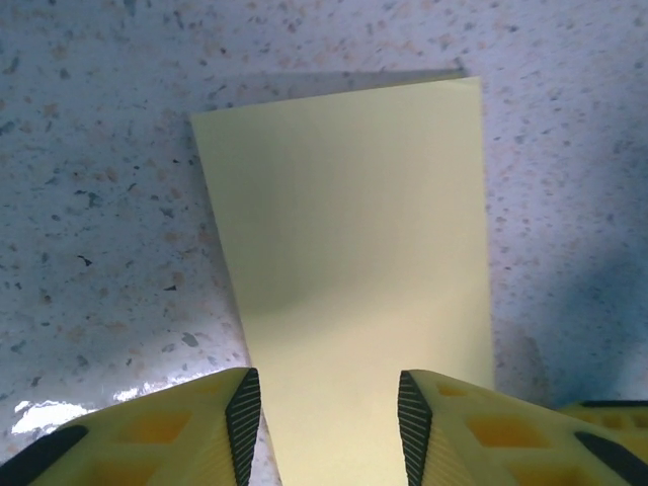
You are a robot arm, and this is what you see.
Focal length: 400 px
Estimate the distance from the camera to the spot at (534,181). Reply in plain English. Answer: Somewhere near 158 millimetres.
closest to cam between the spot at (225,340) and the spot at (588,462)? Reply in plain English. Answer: The closer one is the spot at (588,462).
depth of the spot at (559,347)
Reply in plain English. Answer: Roughly 183 millimetres from the viewpoint.
